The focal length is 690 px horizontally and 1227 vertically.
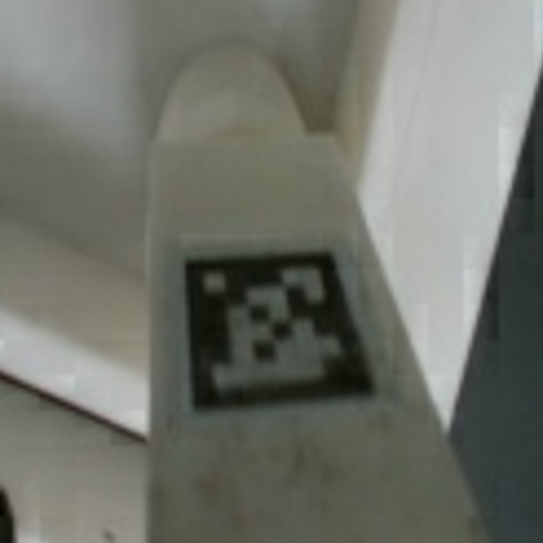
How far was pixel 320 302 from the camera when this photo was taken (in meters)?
0.088

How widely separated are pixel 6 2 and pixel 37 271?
0.031 m

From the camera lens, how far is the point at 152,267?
0.301ft

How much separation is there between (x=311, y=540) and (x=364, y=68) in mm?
80

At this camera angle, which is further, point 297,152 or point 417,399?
point 297,152

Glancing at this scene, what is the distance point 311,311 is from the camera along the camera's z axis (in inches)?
3.43

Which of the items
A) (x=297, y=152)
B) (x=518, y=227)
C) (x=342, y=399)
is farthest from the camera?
(x=518, y=227)

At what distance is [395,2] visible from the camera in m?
0.124

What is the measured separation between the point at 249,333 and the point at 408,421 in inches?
0.77

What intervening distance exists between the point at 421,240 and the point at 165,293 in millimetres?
60

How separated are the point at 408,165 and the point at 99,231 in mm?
67

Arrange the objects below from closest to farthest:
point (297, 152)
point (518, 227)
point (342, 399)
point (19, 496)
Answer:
point (342, 399)
point (297, 152)
point (19, 496)
point (518, 227)

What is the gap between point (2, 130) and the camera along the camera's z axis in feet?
0.472

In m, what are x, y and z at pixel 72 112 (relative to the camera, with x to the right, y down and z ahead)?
(-0.042, -0.019, 0.145)

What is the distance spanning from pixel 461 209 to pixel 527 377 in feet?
0.177

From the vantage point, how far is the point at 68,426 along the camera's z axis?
14.9 centimetres

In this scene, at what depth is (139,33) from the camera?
0.143m

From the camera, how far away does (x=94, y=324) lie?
0.442 feet

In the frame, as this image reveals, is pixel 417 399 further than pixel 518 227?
No

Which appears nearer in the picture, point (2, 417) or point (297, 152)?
point (297, 152)

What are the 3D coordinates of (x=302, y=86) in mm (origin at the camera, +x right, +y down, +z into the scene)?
(7, -22, 149)

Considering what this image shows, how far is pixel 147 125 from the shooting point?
0.482 feet

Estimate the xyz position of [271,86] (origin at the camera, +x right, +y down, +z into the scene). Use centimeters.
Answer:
(0.0, -2.1, 13.7)
